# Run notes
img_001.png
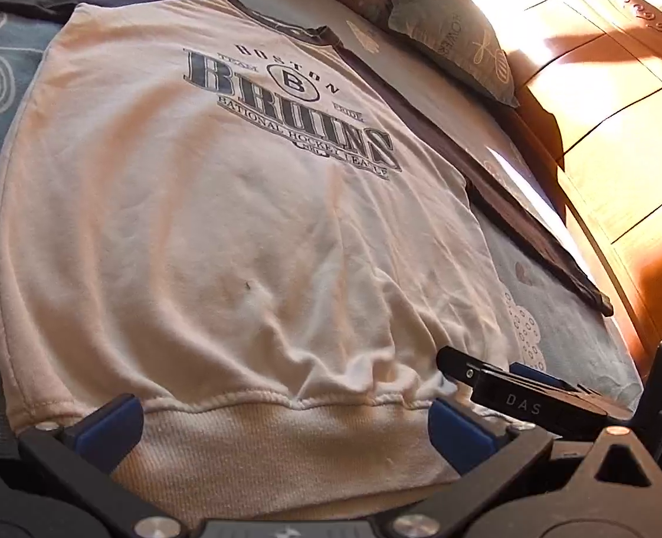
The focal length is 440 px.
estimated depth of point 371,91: 21.3 in.
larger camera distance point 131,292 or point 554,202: Point 554,202.
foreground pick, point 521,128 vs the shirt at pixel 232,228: The shirt at pixel 232,228.
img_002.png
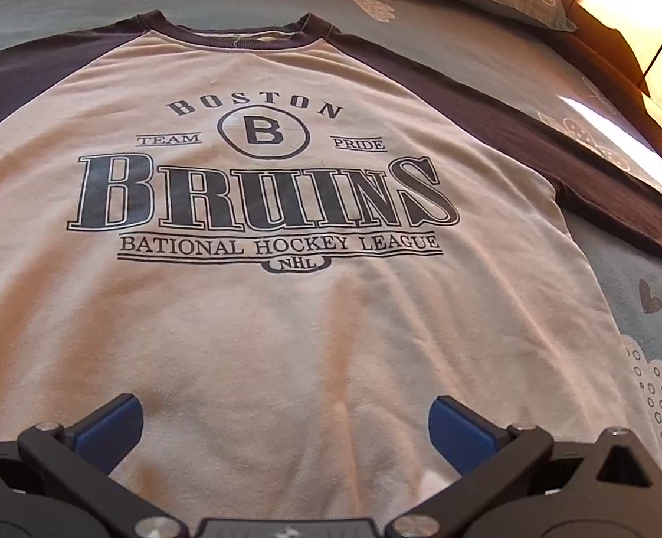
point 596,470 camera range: 2.8 in.
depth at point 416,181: 11.6 in.
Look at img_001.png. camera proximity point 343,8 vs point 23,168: Point 23,168.
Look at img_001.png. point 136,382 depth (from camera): 6.0 in.
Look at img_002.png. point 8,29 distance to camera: 12.3 in.
